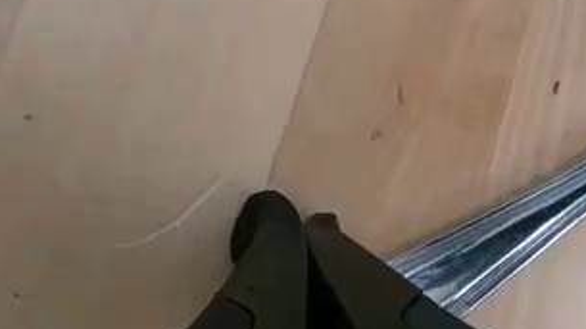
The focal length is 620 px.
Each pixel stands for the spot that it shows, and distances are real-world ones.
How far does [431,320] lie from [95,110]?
67mm

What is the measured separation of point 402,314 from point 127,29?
0.228 feet

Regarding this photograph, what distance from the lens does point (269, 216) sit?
111mm

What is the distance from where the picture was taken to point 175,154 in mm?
114

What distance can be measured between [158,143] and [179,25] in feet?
0.07

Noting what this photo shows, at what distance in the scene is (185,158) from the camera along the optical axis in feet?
0.38

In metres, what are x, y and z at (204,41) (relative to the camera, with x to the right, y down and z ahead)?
(-0.017, -0.023, 0.116)

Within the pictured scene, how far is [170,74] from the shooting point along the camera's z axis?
4.48 inches

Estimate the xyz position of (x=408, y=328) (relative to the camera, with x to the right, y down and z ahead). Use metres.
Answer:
(0.012, 0.018, 0.069)

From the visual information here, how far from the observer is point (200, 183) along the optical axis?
4.54 inches

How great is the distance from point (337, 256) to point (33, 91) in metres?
0.06

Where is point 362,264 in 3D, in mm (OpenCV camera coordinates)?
(9, 14, 87)

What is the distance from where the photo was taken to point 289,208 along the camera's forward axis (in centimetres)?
11.3

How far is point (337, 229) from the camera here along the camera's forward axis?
0.10 m

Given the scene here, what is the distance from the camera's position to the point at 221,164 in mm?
117

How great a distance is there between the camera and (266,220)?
10.9 cm
